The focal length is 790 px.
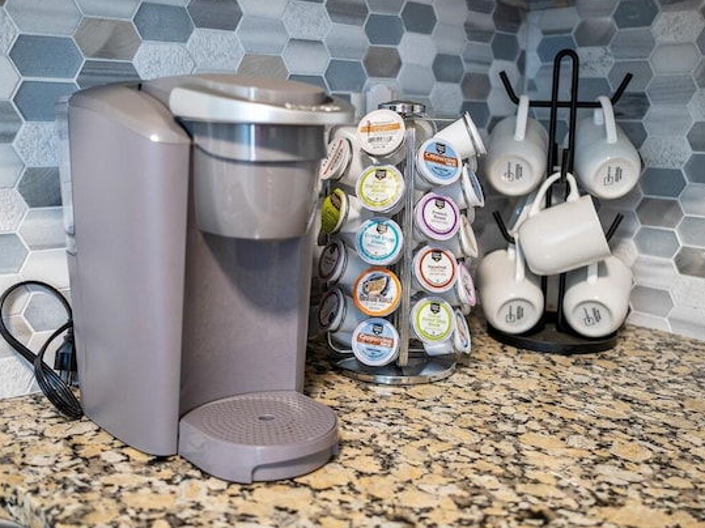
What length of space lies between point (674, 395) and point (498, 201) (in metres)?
0.52

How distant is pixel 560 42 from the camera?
1431mm

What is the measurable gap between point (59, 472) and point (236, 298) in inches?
9.4

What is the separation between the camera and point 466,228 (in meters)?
1.06

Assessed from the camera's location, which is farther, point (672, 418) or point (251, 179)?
point (672, 418)

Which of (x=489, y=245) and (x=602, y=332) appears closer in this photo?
(x=602, y=332)

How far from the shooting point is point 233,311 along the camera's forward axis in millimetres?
827

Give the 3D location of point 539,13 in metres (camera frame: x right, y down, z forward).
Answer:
(0.34, -0.46, 1.45)

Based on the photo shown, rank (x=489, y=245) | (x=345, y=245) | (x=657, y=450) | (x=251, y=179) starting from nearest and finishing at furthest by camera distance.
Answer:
(x=251, y=179) < (x=657, y=450) < (x=345, y=245) < (x=489, y=245)

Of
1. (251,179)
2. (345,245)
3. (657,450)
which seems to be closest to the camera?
(251,179)

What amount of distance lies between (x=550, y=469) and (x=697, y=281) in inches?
25.5

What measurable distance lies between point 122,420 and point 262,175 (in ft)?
1.01

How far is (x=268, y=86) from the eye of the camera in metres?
0.70

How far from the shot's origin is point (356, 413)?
92 cm

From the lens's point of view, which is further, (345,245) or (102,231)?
(345,245)

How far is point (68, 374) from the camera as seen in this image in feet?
3.15

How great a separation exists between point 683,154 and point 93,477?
1.02 m

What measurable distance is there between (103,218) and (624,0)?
98cm

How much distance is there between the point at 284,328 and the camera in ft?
2.84

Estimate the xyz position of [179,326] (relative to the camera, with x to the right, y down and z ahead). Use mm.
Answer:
(-167, 60, 766)

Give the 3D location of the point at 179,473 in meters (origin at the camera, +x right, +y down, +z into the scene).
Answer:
(-0.17, 0.20, 0.76)

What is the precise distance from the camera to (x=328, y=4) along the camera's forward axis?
117 cm

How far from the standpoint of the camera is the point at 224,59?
1.07 meters
